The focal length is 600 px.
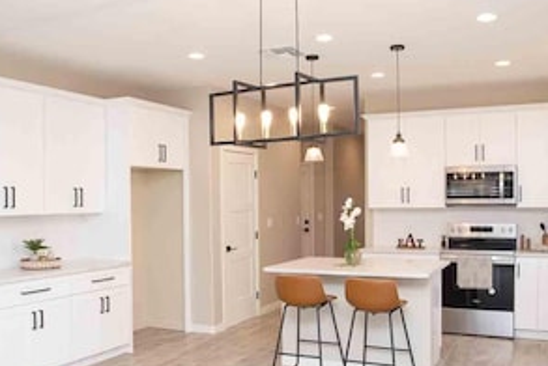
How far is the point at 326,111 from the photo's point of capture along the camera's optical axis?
388 cm

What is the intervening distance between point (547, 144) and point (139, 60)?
417 cm

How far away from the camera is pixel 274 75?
242 inches

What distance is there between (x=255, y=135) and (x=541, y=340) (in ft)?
13.3

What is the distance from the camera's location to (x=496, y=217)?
6.74 metres

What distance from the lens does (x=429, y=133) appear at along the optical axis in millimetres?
6749

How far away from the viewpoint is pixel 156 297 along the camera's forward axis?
6993 mm

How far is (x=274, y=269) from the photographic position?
503 centimetres

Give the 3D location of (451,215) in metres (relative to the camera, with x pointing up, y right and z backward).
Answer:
(-0.39, 2.06, -6.96)

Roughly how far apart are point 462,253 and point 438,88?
1.95 meters

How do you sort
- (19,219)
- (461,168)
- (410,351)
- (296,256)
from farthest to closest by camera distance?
(296,256), (461,168), (19,219), (410,351)

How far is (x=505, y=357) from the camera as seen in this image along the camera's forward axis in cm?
544

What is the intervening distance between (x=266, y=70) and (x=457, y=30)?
1.89 meters

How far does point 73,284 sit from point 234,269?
7.40 feet

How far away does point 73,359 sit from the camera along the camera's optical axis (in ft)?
16.8

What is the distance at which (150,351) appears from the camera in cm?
583

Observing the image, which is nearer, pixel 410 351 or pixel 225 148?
pixel 410 351

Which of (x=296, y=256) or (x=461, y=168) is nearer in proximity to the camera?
(x=461, y=168)

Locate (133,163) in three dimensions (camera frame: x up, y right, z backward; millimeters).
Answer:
(182, -1385, -6012)

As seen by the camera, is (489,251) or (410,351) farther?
(489,251)

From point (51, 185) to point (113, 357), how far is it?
1686 millimetres

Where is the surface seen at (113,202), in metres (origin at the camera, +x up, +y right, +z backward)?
(-0.20, -1.58, -5.96)

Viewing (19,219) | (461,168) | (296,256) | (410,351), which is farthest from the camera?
(296,256)
